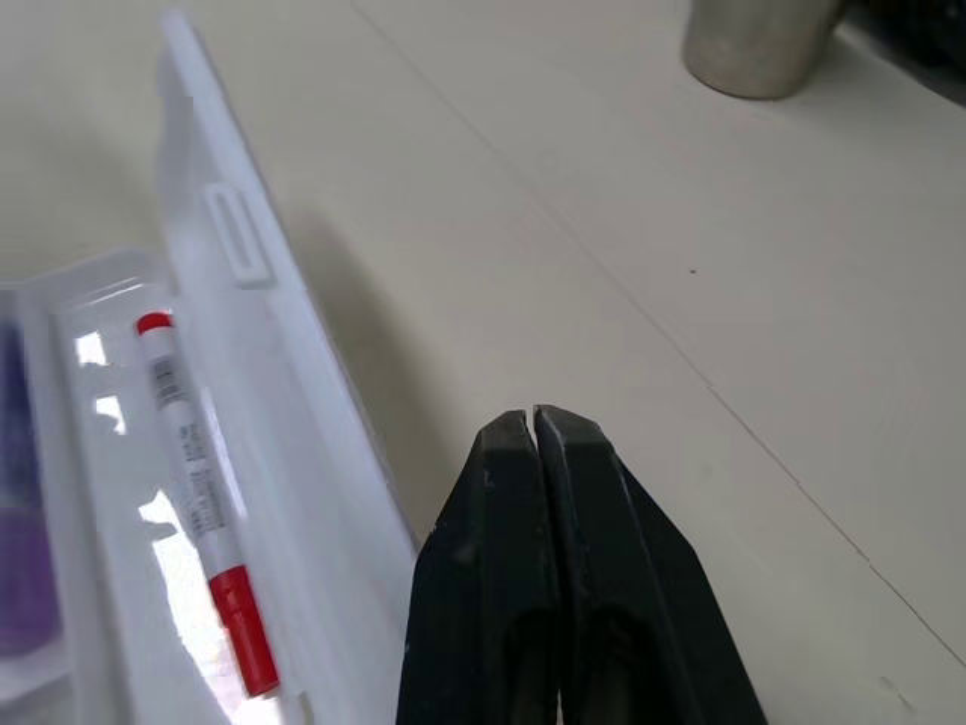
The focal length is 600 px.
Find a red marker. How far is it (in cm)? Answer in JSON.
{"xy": [199, 476], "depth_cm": 17.9}
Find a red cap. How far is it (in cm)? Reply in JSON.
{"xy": [233, 595], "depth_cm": 16.2}
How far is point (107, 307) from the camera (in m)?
0.224
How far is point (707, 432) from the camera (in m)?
0.216
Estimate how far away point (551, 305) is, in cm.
23.7
